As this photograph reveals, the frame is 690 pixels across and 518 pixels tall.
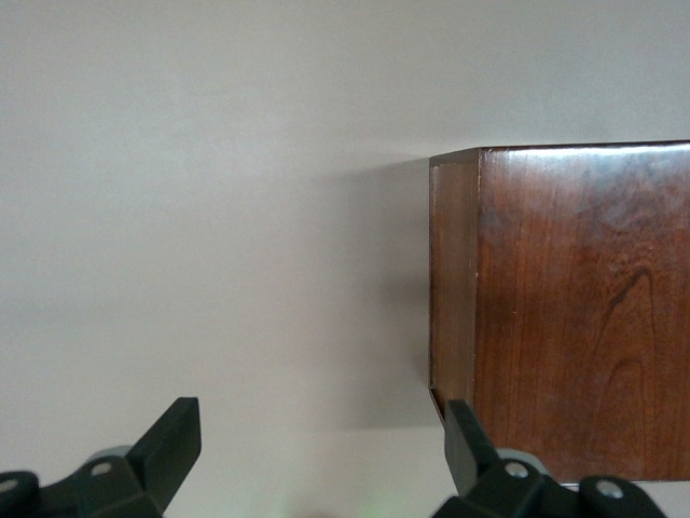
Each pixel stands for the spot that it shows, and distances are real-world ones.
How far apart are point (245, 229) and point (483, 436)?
1.679ft

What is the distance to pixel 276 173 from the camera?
574mm

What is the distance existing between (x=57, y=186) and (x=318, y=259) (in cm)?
37.5

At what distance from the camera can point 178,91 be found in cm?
55.3

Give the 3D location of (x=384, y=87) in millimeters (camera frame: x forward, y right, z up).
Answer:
(554, 48, 234)

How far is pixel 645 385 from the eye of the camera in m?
0.411

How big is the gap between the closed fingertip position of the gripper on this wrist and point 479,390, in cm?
28.8

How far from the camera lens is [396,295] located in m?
0.610

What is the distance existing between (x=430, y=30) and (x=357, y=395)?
0.524 metres

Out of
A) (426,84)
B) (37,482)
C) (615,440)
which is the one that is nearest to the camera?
(37,482)

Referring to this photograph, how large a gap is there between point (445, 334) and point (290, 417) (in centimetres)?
28.8

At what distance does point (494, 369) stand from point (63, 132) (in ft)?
2.028

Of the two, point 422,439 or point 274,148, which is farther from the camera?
point 422,439

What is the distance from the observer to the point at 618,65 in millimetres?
552

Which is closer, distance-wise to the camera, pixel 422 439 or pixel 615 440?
pixel 615 440

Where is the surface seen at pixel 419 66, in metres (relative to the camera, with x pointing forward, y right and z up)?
(0.549, 0.094, 0.260)

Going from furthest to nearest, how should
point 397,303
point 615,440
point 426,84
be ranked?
point 397,303, point 426,84, point 615,440

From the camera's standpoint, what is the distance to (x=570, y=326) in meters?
0.397

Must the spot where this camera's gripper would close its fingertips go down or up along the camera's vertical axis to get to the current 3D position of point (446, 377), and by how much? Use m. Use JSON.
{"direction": "down", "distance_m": 0.080}

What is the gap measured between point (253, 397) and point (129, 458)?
554 millimetres

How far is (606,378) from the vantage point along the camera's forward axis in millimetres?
408

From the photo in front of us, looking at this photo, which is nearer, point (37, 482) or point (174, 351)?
point (37, 482)

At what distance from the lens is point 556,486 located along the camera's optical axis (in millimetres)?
106

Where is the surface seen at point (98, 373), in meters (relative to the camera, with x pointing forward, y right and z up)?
(0.628, -0.379, -0.167)

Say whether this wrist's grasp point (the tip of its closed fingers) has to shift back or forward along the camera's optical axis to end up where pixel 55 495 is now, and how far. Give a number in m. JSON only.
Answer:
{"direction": "back", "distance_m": 0.063}

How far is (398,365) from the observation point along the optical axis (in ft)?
2.071

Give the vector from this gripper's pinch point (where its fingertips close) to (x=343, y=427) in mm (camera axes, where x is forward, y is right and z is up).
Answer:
(487, 2, -194)
